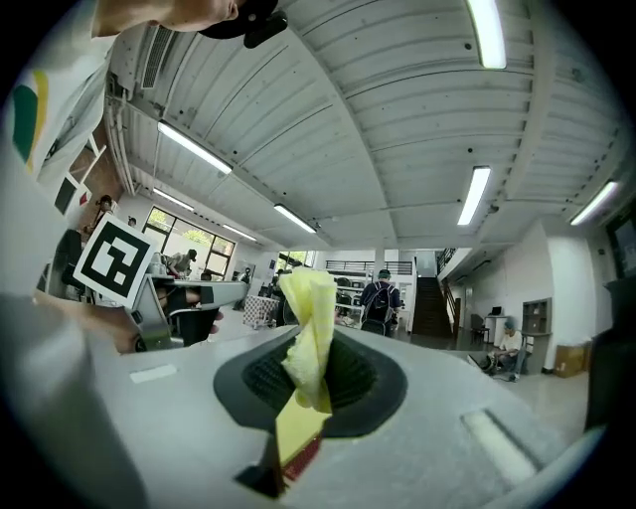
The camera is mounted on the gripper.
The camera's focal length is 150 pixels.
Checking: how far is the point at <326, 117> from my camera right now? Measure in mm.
1255
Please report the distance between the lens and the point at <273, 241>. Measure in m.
4.837
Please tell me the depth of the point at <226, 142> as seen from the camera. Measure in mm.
1660
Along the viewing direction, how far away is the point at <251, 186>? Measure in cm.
233.1
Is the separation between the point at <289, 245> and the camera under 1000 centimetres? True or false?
True
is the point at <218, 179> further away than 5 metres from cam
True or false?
False
